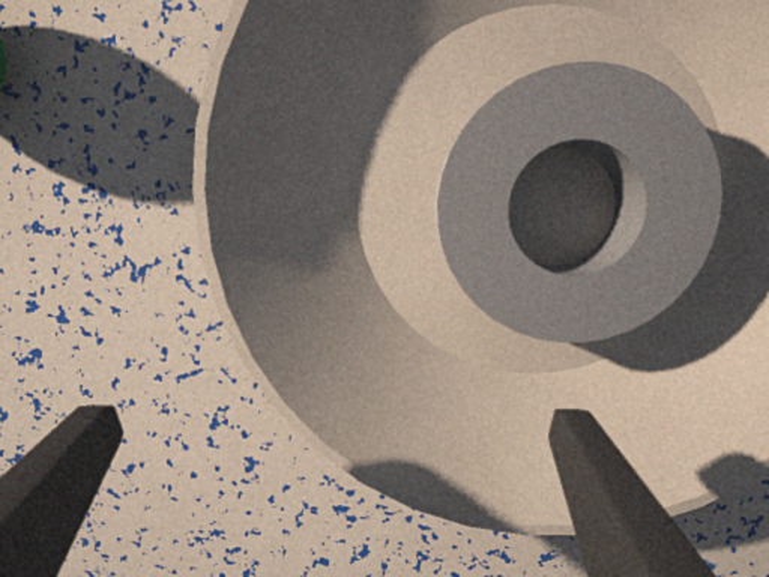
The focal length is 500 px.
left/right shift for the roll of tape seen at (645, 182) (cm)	7.1 to the right
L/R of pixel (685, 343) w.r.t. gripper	right
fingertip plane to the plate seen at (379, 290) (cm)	4.8
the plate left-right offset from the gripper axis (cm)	0.9 to the right
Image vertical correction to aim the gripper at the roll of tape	up
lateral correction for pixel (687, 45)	right
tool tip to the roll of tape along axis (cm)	3.7
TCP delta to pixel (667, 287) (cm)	7.8 to the right, 1.7 up and 2.8 forward
